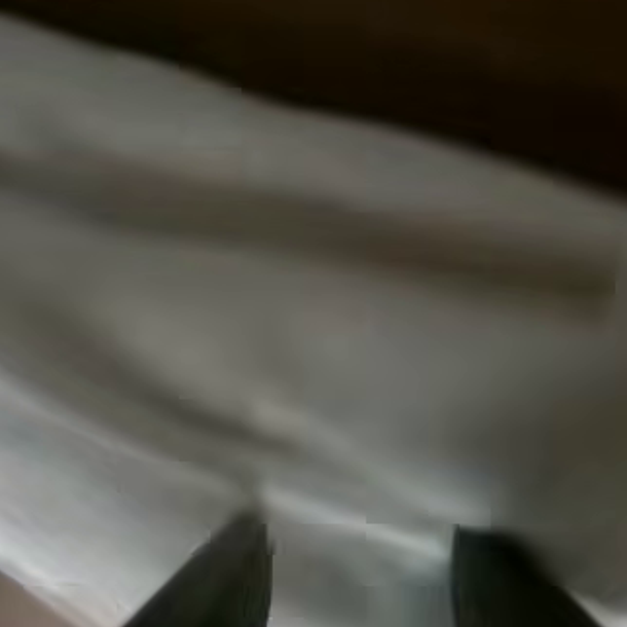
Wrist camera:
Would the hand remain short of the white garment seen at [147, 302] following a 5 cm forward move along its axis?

No

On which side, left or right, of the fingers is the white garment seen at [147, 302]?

Pretty sure it's left.

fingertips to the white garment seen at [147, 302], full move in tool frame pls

It's 4.0 cm to the left, 2.3 cm up and 3.6 cm forward in the gripper's frame.

